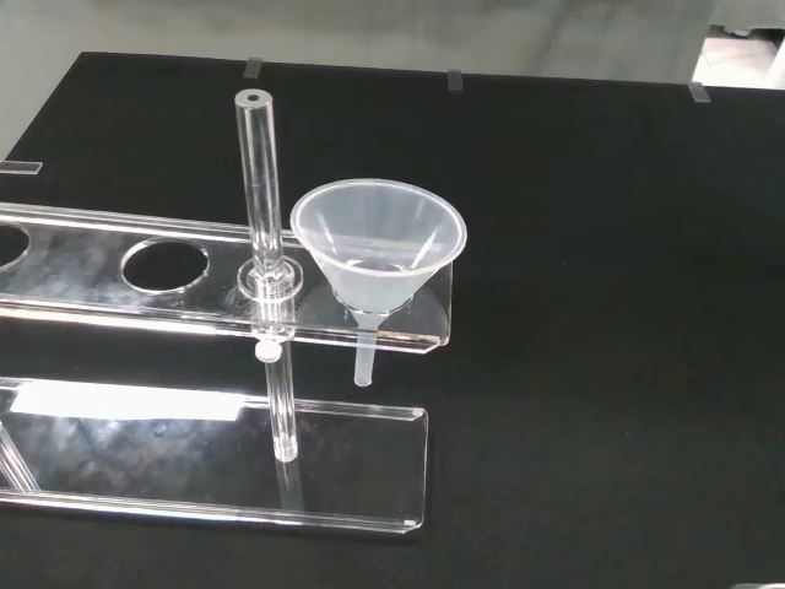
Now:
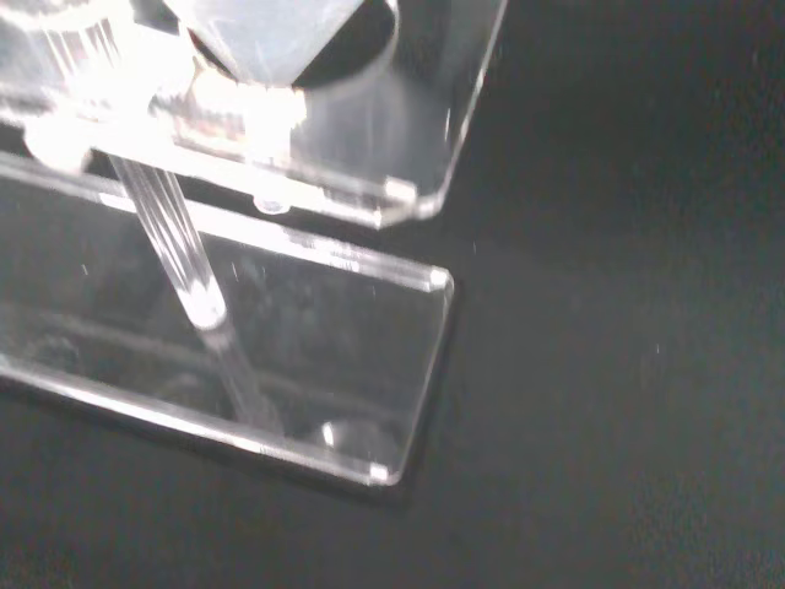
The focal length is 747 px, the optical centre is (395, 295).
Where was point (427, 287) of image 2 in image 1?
[412, 418]
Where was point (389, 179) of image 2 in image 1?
[424, 333]
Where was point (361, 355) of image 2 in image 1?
[382, 462]
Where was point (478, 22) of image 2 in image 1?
[440, 272]
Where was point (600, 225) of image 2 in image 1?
[502, 367]
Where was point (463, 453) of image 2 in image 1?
[455, 506]
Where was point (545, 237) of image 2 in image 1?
[472, 378]
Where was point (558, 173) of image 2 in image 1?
[471, 342]
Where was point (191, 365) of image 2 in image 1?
[282, 486]
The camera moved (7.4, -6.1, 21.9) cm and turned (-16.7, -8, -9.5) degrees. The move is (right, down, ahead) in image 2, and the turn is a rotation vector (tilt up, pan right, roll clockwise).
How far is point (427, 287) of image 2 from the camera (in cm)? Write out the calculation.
Same point in image 1: (412, 418)
Lens distortion: small
With the camera's turn undone = (412, 418) rotated by (16.7, 8, 9.5) degrees = (515, 209)
Shift in x = 515 - 427 = 88 px
Pixels from centre = 515 - 395 = 120 px
Depth = (focal length × move right - pixels from centre × move ahead) / shift = (747 × 7.4 - 120 × 21.9) / 88 = (5527.8 - 2628) / 88 = 2899.8 / 88 = 33.0 cm
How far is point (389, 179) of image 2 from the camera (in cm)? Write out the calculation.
Same point in image 1: (424, 333)
Lens distortion: small
With the camera's turn undone = (424, 333) rotated by (16.7, 8, 9.5) degrees = (544, 125)
Shift in x = 544 - 389 = 155 px
Pixels from centre = 544 - 395 = 149 px
Depth = (focal length × move right - pixels from centre × move ahead) / shift = (747 × 7.4 - 149 × 21.9) / 155 = (5527.8 - 3263.1) / 155 = 2264.7 / 155 = 14.6 cm
